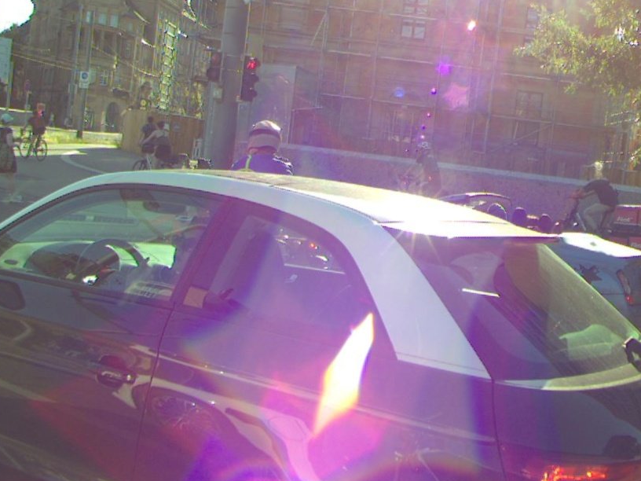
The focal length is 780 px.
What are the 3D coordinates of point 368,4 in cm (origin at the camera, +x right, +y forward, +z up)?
(240, 3719, 1113)

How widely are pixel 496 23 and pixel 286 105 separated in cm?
1357

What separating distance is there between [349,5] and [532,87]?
9.93m

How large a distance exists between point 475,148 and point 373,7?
839 cm

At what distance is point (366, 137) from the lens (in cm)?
3762

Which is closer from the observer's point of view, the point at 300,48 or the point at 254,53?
the point at 254,53

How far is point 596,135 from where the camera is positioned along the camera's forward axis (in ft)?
121

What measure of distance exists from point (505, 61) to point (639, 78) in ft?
95.5

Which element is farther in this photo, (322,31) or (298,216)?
(322,31)

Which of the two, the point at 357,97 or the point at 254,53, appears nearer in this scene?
the point at 254,53

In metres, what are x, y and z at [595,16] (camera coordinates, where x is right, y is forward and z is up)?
(3.69, 9.84, 2.86)

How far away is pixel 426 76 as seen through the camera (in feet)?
121

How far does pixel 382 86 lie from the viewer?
37380 mm

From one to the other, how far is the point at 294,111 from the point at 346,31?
10.2 meters

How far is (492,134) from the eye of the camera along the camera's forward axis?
124ft

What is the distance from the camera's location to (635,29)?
31.2ft

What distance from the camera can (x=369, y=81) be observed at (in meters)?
37.6

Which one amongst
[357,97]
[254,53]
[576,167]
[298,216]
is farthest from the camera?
[357,97]

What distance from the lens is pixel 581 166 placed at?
33.6 metres

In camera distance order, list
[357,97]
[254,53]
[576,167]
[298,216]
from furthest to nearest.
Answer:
[357,97] > [576,167] > [254,53] > [298,216]

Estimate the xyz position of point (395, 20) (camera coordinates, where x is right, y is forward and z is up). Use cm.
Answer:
(372, 3709, 1035)

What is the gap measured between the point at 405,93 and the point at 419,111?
6437 mm

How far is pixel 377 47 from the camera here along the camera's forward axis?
3668 centimetres
